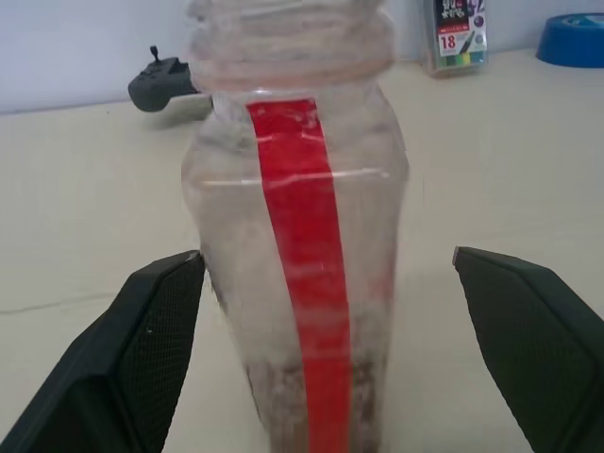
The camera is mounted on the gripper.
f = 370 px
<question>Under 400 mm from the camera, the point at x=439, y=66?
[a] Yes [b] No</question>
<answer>[b]</answer>
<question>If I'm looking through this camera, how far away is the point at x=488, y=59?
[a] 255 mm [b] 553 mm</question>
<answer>[b]</answer>
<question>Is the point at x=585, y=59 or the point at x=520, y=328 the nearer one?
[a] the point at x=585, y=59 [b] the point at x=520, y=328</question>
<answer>[b]</answer>
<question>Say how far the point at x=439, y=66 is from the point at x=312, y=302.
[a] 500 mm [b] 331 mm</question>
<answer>[a]</answer>
